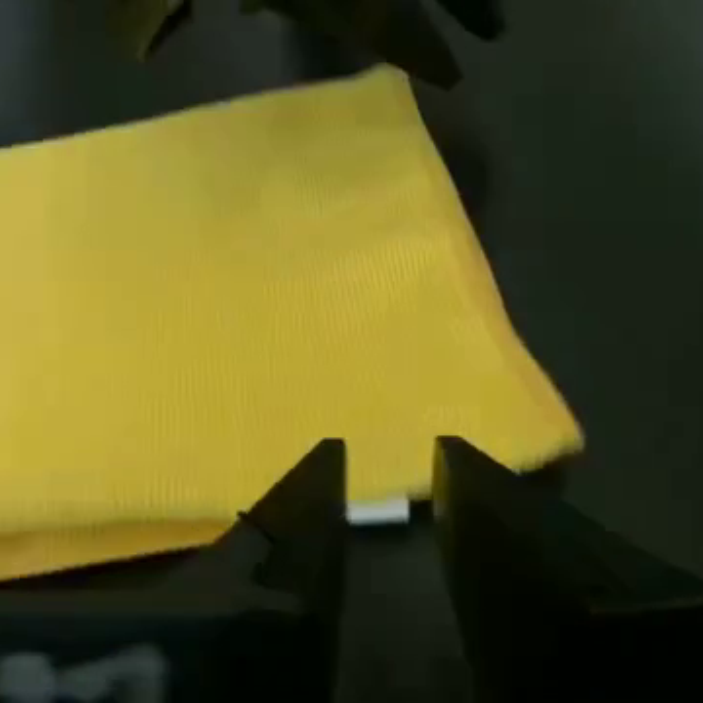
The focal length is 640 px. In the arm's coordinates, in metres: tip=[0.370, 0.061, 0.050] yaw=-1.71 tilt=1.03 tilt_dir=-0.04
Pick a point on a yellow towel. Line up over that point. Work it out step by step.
Yellow towel: at (43, 334)
Spot straight below the gripper: (411, 572)
Offset right in the picture ≈ -0.117 m
Offset up in the picture ≈ 0.084 m
Picture right, in the arm's axes = (cos(yaw), sin(yaw)) = (cos(-1.71), sin(-1.71)) = (-0.139, -0.990)
Picture up, in the arm's axes = (-sin(yaw), cos(yaw)) = (0.990, -0.139)
Move = offset right × picture right + offset up × picture up = -0.117 × (-0.139, -0.990) + 0.084 × (0.990, -0.139) = (0.099, 0.104) m
Target = tip + move = (0.370, 0.061) + (0.099, 0.104) = (0.469, 0.165) m
Distance to move = √(0.099² + 0.104²) = 0.144 m
Already lined up (within 0.02 m)? 0.144 ≥ 0.02, so no
